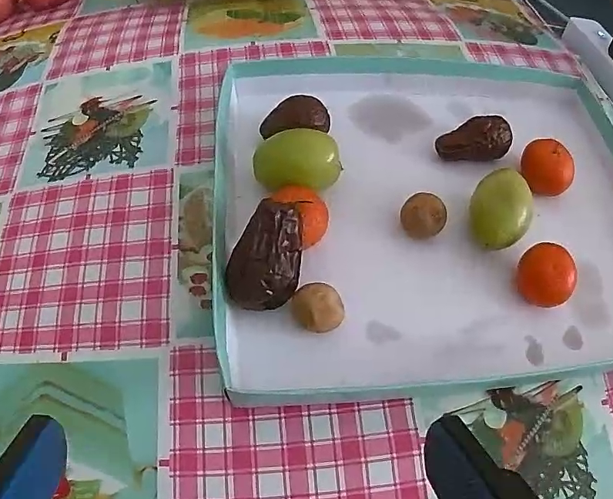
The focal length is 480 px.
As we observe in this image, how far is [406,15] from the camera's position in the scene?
1.316 feet

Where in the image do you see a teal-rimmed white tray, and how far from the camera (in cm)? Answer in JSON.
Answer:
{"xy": [460, 378], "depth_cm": 23.0}

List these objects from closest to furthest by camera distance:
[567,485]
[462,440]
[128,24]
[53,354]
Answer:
[462,440] → [567,485] → [53,354] → [128,24]

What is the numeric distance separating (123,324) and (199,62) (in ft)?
0.747

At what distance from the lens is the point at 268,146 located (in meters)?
0.270

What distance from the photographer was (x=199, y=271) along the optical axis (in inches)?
10.36

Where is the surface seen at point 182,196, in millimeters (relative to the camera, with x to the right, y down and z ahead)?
(-78, -34, 291)

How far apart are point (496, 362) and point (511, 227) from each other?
74mm

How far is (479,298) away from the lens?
256 mm

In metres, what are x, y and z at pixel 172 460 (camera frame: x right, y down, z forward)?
(-0.063, 0.102, 0.205)

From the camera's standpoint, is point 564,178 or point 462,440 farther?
point 564,178

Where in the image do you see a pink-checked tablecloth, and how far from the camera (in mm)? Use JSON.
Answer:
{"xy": [82, 254], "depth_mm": 266}

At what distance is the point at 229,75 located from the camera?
12.45 inches

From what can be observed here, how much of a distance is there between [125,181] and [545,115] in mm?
329

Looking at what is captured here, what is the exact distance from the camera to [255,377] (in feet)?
0.750

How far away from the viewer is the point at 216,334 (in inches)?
8.25

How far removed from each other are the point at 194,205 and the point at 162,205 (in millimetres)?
21

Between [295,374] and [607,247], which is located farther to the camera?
[607,247]

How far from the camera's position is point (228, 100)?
1.016 feet
